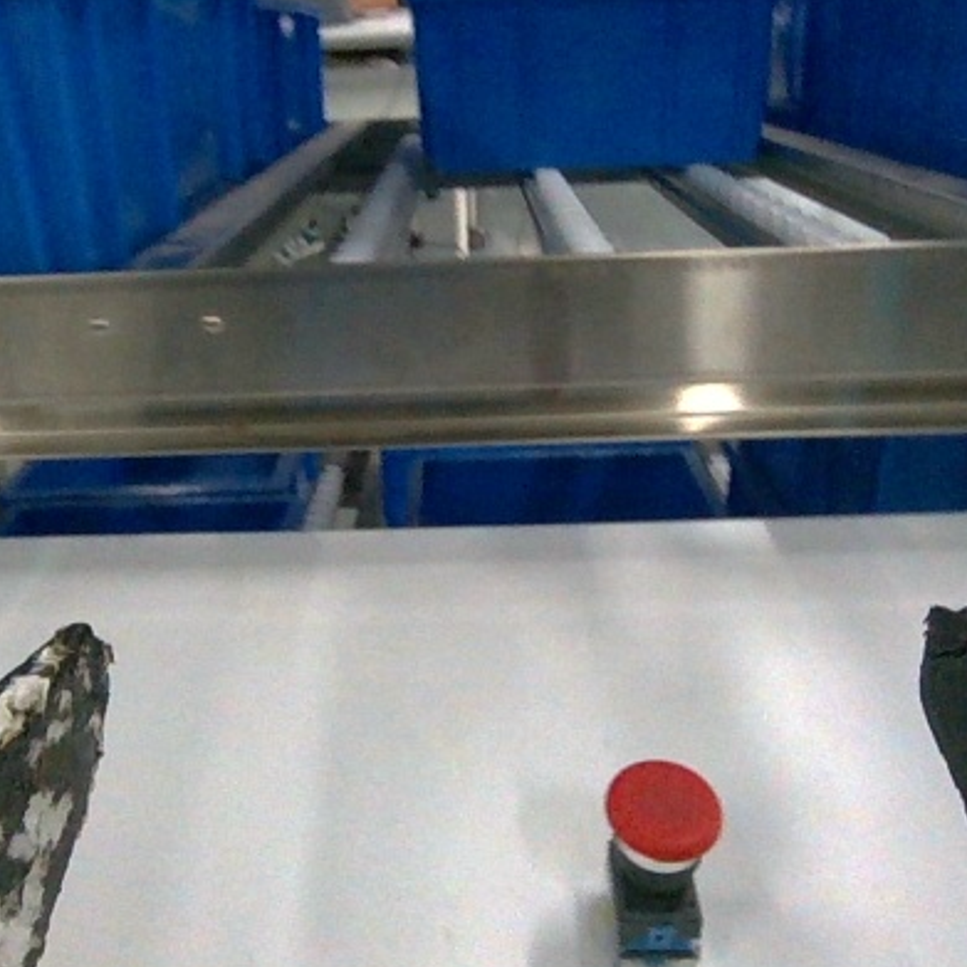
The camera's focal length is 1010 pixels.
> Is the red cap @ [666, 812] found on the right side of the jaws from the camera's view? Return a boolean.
True
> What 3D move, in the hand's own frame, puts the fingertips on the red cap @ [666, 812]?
Right 6.5 cm / down 20.8 cm / forward 14.0 cm
